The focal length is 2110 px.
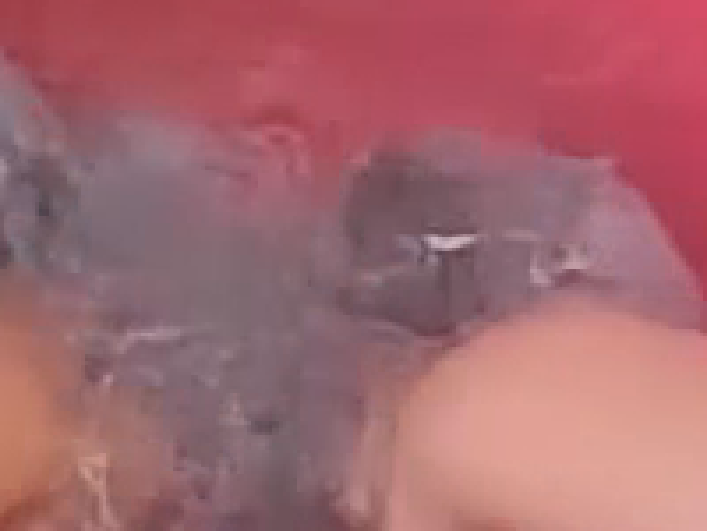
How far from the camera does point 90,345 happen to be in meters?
0.42

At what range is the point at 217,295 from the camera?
424mm

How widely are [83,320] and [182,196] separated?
36 millimetres

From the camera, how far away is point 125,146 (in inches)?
18.06

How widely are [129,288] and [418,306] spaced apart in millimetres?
63

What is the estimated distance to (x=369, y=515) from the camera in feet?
1.43

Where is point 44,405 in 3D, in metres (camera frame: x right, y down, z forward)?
(-0.062, 0.028, 0.422)

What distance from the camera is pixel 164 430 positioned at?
1.386ft

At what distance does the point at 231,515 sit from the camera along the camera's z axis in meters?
0.42

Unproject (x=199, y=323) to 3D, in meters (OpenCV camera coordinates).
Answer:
(-0.031, 0.012, 0.422)

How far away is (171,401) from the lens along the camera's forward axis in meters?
0.42

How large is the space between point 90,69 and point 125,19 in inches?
0.61

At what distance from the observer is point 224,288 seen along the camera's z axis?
42.5 cm

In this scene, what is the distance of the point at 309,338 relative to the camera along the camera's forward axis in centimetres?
42.9

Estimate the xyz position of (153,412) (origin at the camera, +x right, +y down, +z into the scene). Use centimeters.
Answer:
(-4.0, 3.0, 42.2)
